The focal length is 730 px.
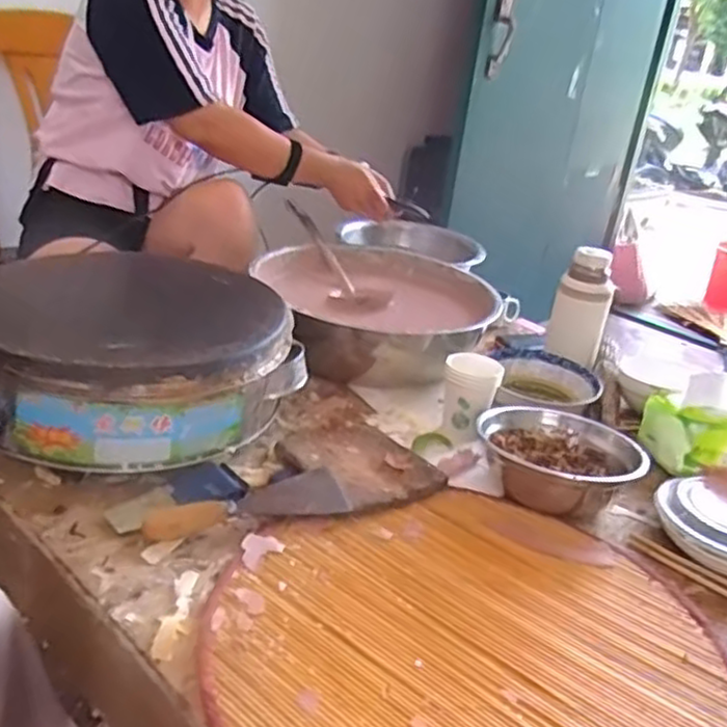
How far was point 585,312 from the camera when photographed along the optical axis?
109.7 cm

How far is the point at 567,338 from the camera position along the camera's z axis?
111.6 cm

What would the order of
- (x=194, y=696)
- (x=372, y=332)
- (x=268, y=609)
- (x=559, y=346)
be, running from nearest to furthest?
(x=194, y=696) → (x=268, y=609) → (x=372, y=332) → (x=559, y=346)

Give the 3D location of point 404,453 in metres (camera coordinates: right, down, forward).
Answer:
(0.047, 0.103, 0.838)

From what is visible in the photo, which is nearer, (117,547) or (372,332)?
(117,547)

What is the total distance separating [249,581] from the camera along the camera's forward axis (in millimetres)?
642

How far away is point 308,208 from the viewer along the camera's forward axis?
54.13 inches

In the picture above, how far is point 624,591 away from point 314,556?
29.3 cm

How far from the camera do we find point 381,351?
3.304 ft

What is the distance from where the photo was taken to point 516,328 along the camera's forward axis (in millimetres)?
1310

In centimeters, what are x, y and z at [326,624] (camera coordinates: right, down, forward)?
(-3.1, 21.7, 60.6)

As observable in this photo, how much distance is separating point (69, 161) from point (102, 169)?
0.069 m

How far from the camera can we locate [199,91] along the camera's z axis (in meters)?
1.171

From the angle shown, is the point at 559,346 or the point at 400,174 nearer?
the point at 559,346

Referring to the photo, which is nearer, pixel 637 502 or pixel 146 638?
pixel 146 638

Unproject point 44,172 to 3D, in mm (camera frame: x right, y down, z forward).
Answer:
(-551, -329, 1259)

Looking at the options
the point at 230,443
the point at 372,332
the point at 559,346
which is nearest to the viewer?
the point at 230,443

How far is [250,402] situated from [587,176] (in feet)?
6.301

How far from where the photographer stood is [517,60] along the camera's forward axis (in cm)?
193.6

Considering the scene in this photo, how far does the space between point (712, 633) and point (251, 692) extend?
405 millimetres

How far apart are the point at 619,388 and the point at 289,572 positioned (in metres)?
0.602

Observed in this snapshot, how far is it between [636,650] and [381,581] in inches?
8.85

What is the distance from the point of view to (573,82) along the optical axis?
2.141 meters
